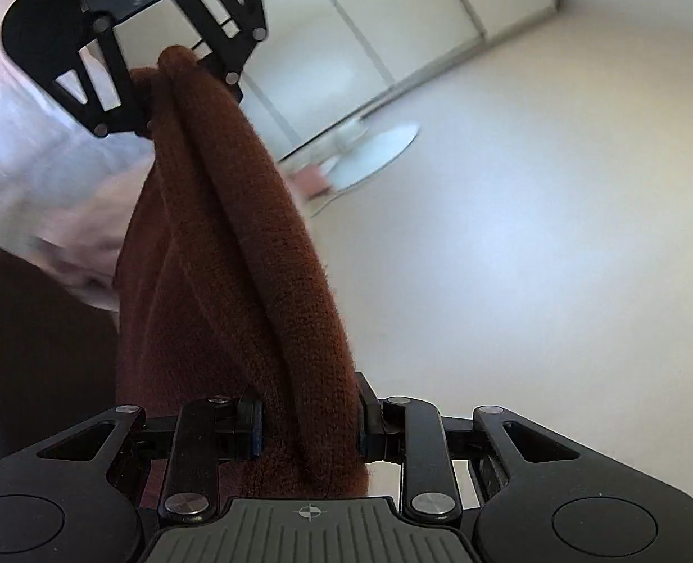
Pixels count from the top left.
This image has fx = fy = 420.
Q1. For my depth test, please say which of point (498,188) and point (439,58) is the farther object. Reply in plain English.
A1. Point (439,58) is farther.

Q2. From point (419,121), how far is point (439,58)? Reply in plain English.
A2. Looks like 626 mm.

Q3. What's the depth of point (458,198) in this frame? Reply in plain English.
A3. Somewhere near 1130 mm.

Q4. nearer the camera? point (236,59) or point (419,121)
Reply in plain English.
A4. Looks like point (236,59).

